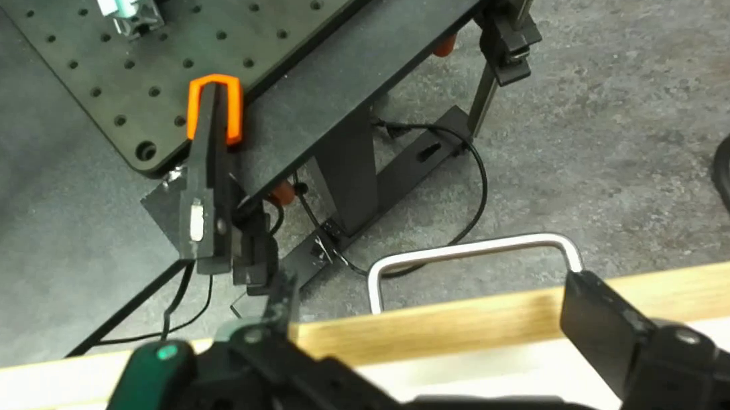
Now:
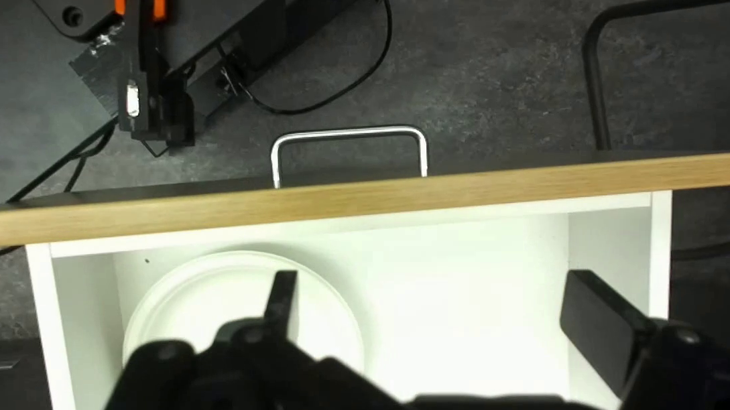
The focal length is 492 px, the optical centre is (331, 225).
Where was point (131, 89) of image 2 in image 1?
[195, 209]
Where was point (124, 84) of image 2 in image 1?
[188, 206]
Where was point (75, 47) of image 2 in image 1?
[148, 184]
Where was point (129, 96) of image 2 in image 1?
[192, 218]
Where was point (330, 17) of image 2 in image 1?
[421, 179]
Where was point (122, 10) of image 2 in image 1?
[193, 133]
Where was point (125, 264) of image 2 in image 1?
out of view
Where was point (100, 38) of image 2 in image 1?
[174, 171]
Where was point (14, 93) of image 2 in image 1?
[81, 238]
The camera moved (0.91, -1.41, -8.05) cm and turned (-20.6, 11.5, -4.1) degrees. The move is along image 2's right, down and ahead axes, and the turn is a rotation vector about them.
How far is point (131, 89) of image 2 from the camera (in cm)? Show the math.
In image 1: (195, 209)
Lens distortion: small
Without the rotation = (195, 209) rotated by (20.6, -11.5, 4.1) degrees = (70, -5)
Shift in y = -5 − 89 = -94 px
Pixels from centre = -5 − 225 = -230 px
Depth = (focal length × move down − pixels from centre × move ahead) / shift = (492 × (-1.41) − (-230) × (-8.05)) / (-94) = (-693.72 − 1851.5) / (-94) = -2545.22 / (-94) = 27.1 cm
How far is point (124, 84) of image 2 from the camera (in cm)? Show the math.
In image 1: (188, 206)
Lens distortion: small
Without the rotation = (188, 206) rotated by (20.6, -11.5, 4.1) degrees = (61, -10)
Shift in y = -10 − 84 = -94 px
Pixels from centre = -10 − 225 = -235 px
Depth = (focal length × move down − pixels from centre × move ahead) / shift = (492 × (-1.41) − (-235) × (-8.05)) / (-94) = (-693.72 − 1891.75) / (-94) = -2585.47 / (-94) = 27.5 cm
